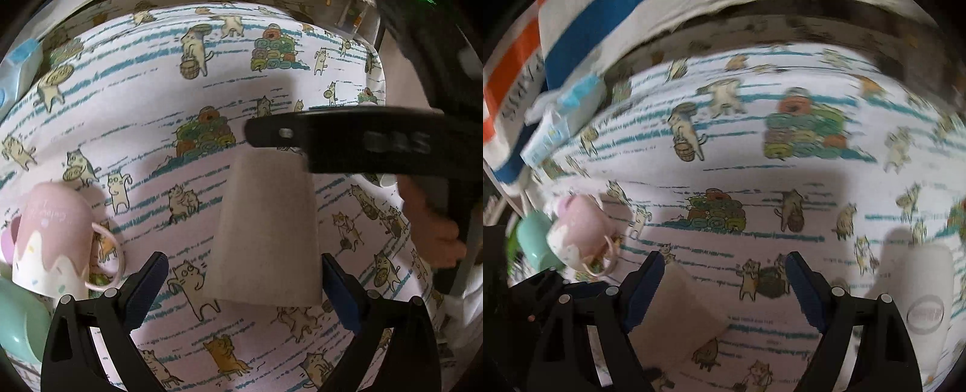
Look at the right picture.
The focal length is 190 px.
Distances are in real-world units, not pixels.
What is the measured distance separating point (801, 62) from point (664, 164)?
0.572 feet

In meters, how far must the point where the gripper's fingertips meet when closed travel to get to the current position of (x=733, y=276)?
0.063

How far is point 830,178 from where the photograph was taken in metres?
0.153

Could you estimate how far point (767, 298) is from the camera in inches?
6.15

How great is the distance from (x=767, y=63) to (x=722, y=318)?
252 millimetres

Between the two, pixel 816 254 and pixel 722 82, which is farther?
pixel 816 254

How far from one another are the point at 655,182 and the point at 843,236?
0.222 metres

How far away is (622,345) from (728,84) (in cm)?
15.9

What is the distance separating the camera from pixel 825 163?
0.144 meters

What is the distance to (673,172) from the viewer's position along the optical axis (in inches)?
7.23

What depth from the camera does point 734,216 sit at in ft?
0.712

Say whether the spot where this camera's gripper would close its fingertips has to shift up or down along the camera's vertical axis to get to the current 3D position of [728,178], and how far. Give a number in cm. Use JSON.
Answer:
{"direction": "up", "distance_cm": 6.1}

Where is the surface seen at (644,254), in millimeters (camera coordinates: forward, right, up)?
(218, -104, -66)

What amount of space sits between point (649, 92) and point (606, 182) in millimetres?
142

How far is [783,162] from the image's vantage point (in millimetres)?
154

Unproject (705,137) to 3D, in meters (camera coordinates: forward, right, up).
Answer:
(0.147, -0.015, 0.055)

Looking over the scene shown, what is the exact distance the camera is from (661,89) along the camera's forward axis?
15.6 cm

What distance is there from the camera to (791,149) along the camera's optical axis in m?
0.141

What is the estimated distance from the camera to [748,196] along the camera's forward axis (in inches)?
7.64

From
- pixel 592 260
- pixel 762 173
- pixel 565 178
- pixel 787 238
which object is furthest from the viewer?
pixel 565 178

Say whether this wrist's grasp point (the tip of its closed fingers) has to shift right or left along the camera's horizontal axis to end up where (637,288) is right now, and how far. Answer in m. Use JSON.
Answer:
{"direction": "left", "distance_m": 0.042}

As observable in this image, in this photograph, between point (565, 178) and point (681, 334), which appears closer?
point (681, 334)

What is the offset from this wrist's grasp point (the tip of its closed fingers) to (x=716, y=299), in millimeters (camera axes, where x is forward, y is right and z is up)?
(38, -9, -59)

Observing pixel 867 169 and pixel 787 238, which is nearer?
pixel 867 169

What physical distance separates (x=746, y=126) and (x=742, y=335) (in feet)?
0.593

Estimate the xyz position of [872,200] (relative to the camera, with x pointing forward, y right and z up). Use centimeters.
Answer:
(15.5, 16.1, 0.3)

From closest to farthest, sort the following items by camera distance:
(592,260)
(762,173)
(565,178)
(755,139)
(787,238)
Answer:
(755,139)
(762,173)
(787,238)
(592,260)
(565,178)
